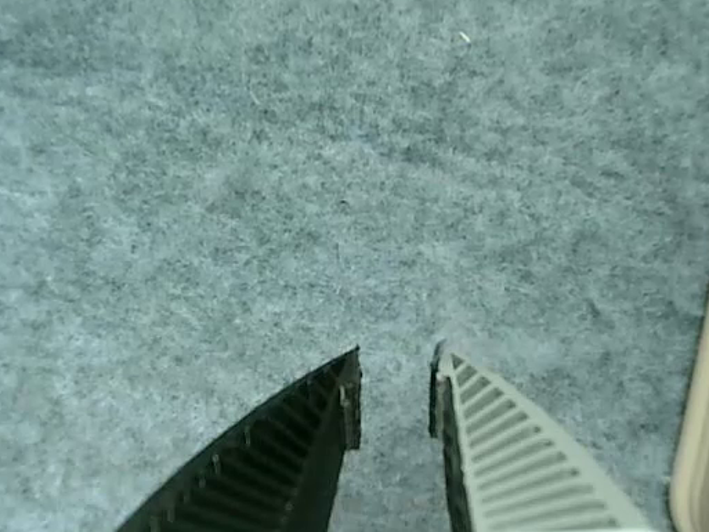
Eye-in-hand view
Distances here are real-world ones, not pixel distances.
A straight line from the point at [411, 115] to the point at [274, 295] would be 2 inches long.
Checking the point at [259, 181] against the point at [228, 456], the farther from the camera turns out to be the point at [259, 181].
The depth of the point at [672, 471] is 5 inches.
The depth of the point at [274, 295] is 6 inches.
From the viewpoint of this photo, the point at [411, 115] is 5 inches away.
